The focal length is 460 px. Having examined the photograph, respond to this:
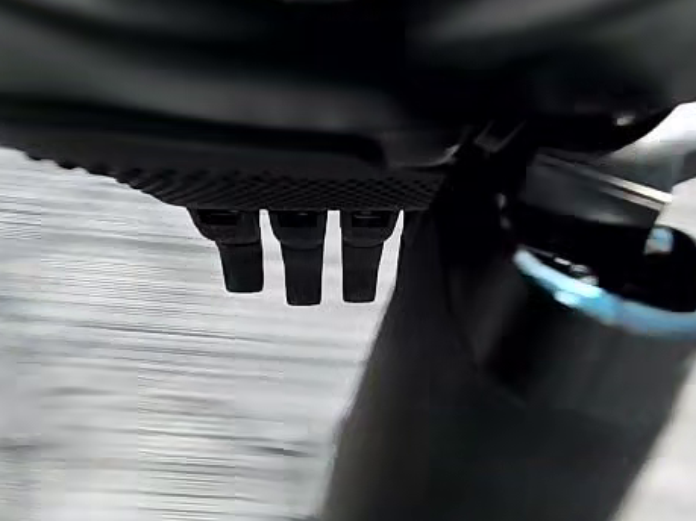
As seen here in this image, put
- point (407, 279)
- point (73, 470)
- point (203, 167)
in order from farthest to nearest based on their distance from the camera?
point (73, 470)
point (407, 279)
point (203, 167)

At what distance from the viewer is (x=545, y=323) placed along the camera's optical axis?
0.082 meters

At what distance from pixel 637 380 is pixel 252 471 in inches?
19.98

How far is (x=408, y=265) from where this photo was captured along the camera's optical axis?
0.096m

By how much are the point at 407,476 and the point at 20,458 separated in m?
0.603

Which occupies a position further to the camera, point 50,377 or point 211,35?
point 50,377

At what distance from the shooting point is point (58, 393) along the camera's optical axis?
0.556 m

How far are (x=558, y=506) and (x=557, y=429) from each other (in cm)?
2.7

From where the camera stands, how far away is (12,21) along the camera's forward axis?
4.5 centimetres

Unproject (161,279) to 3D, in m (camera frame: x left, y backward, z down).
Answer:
(0.237, -0.588, 0.024)

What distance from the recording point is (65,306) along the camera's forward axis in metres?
0.584

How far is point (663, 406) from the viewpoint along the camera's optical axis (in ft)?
0.330

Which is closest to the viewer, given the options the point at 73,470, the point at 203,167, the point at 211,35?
the point at 211,35

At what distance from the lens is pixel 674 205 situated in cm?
56.9

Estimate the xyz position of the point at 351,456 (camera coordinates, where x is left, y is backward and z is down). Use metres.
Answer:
(-0.001, -0.120, 0.051)

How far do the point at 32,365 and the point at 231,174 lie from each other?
630 mm

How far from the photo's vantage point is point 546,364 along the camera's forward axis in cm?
8.7

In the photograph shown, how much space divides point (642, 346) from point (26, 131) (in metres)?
0.103

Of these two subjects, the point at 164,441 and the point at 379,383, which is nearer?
the point at 379,383

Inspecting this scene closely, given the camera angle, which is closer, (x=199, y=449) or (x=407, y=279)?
(x=407, y=279)

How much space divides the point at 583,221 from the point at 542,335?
0.092ft

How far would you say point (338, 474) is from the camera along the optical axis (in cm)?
13.0

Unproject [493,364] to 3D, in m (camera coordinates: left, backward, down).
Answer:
(-0.028, -0.090, 0.020)
